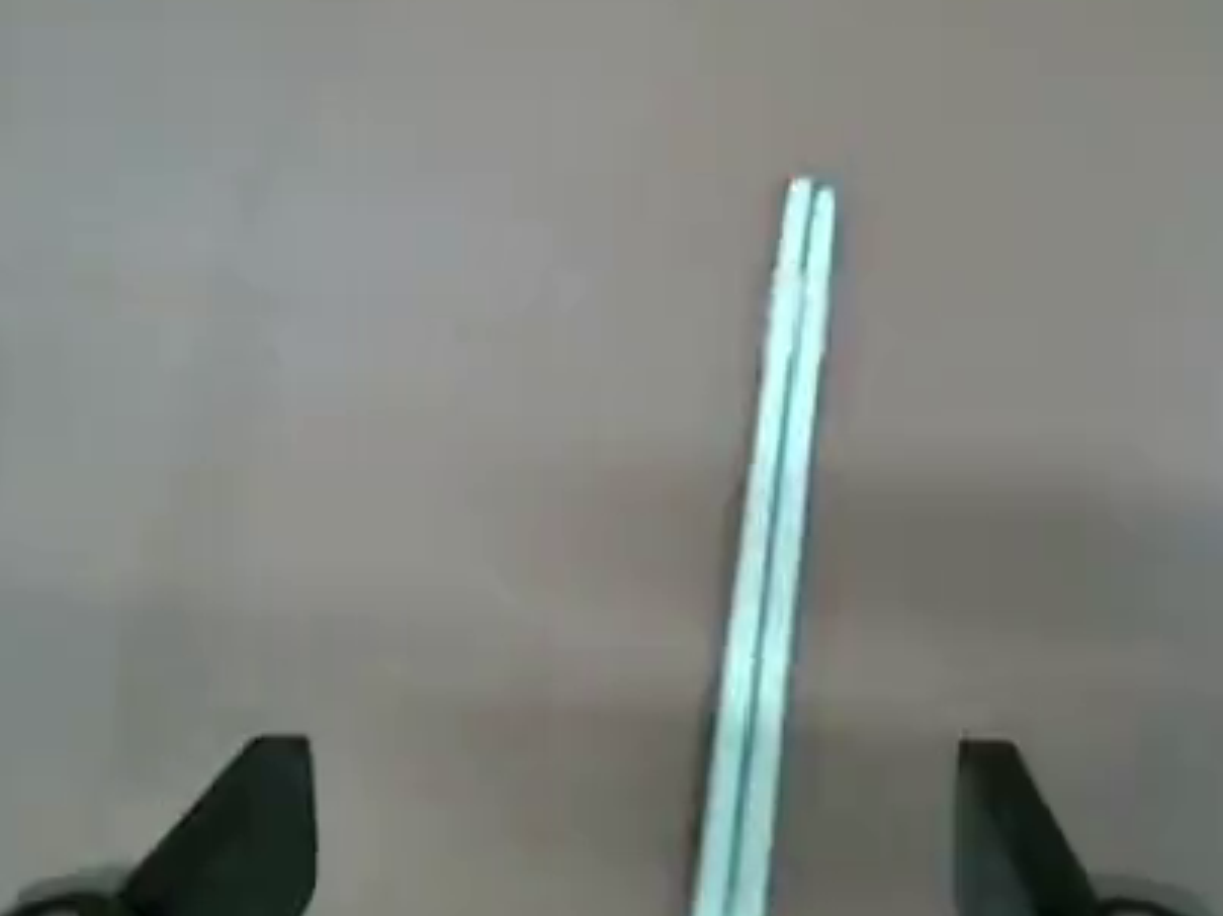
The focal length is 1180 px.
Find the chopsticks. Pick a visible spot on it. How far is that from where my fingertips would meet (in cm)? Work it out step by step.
Where the fingertips would meet: at (640, 766), depth: about 15.6 cm
Chopsticks: at (760, 614), depth: about 25.5 cm
Ahead = object depth - fingertip depth = 25.5 - 15.6 = 9.9 cm
Right of the fingertips: about 2.1 cm
Down from the fingertips: about -0.1 cm
Straight-line distance = sqrt(ahead^2 + right^2 + down^2) = sqrt(9.9^2 + 2.1^2 + (-0.1)^2) = 10.1 cm
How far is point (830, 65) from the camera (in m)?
0.26
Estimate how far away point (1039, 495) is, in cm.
25.9
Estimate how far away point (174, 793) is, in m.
0.25
